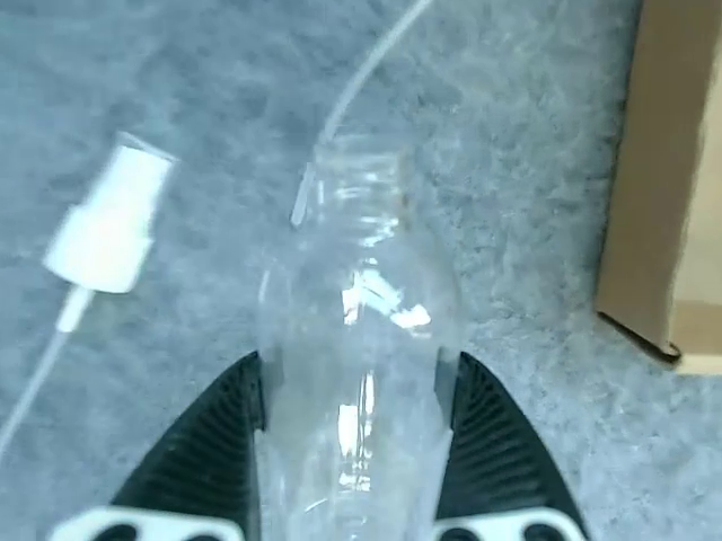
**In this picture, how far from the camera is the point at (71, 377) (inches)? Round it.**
~6 inches

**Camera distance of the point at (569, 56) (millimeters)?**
~156 millimeters

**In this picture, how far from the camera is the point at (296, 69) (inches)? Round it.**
~6 inches

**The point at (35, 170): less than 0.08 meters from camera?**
no

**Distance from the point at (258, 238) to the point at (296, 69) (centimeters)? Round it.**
~5 centimeters

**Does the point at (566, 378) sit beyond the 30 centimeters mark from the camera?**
no

